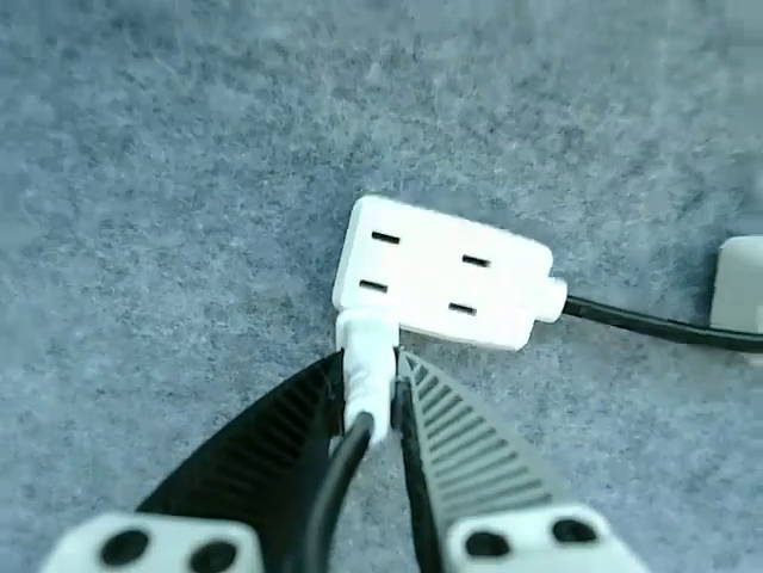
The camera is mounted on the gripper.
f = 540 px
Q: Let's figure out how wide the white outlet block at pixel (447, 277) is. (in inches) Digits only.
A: 1.2
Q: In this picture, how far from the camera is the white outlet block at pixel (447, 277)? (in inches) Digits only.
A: 5.4
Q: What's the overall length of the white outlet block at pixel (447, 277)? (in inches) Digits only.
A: 2.4
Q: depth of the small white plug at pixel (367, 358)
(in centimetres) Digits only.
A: 12.4
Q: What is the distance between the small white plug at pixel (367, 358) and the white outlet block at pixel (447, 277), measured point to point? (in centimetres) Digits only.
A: 3.1
